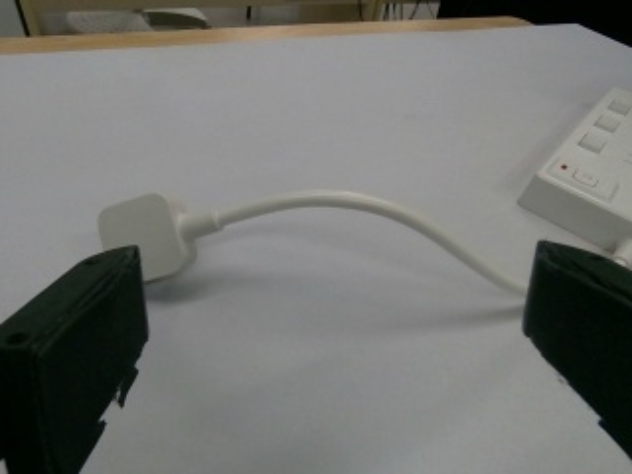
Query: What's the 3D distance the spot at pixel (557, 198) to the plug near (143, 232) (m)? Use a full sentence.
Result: distance from the spot at pixel (557, 198) to the plug near (143, 232) is roughly 0.236 metres
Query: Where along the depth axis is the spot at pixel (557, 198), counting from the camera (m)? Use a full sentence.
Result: The image puts the spot at pixel (557, 198) at a depth of 0.265 metres.
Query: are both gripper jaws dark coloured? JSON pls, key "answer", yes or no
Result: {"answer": "yes"}
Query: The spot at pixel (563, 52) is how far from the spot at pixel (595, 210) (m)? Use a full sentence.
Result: The straight-line distance between the spot at pixel (595, 210) and the spot at pixel (563, 52) is 0.384 metres.
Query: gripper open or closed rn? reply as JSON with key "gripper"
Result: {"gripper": "open"}
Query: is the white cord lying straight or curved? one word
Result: Curved
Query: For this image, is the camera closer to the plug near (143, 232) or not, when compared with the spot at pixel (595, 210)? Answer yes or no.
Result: yes
